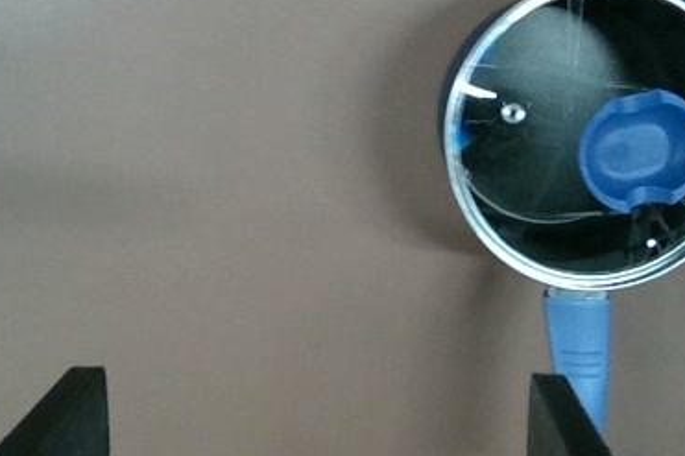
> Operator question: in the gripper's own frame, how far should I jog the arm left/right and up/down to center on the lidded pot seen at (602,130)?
Right 12.2 cm, up 5.3 cm.
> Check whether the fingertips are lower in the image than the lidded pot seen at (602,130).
Yes.
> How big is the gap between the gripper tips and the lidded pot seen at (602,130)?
22.2 cm.
